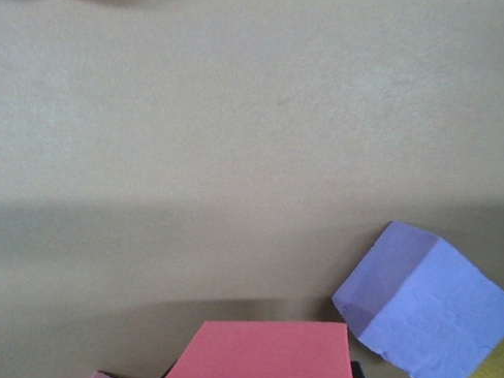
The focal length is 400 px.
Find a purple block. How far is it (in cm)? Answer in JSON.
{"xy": [415, 302], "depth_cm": 18.2}
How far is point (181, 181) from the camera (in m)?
0.218
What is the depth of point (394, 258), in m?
0.203
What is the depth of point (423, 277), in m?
0.180
